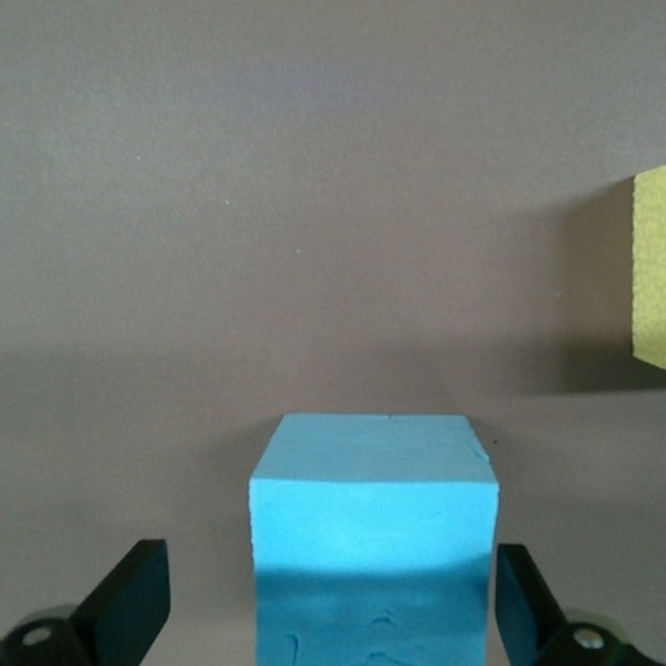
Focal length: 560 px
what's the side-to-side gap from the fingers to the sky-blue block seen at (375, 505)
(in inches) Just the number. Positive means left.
-0.4

